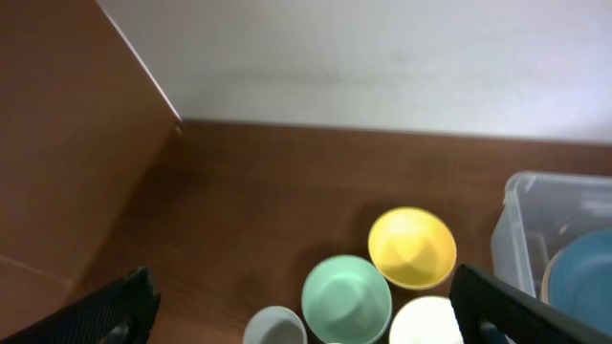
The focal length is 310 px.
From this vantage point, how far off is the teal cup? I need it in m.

0.464 m

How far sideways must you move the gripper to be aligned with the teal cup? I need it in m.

Right: 0.058 m

